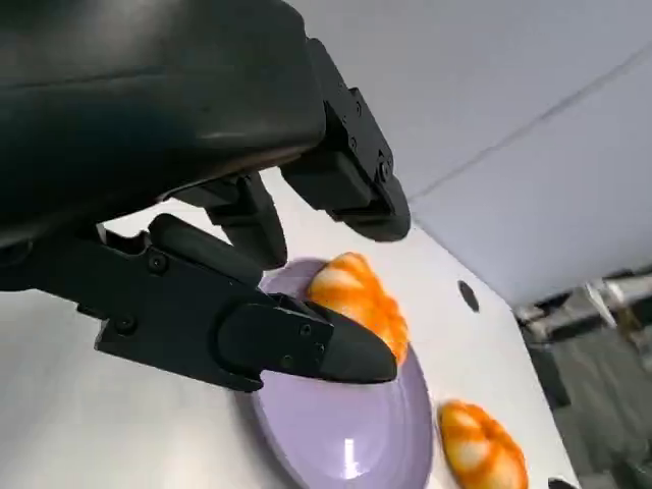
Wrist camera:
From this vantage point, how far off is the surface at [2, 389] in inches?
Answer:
About 6.7 inches
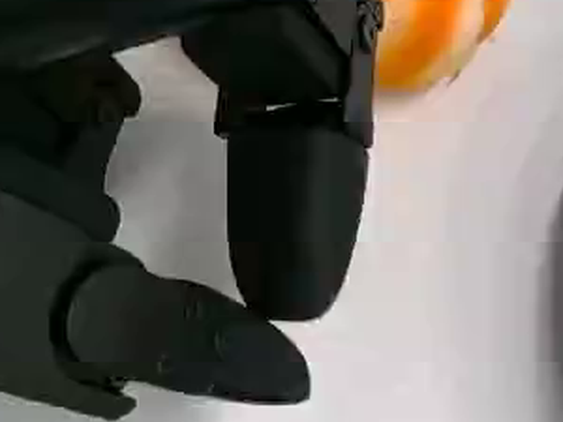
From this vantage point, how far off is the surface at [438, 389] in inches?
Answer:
About 7.7 inches
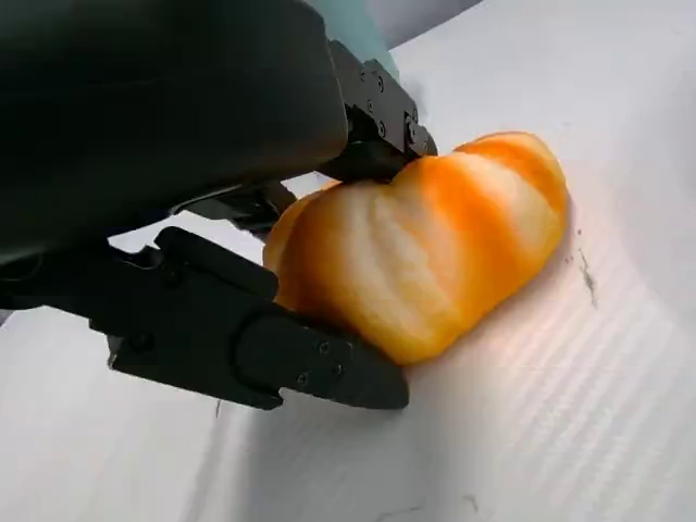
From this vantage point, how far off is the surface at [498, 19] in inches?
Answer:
About 11.0 inches
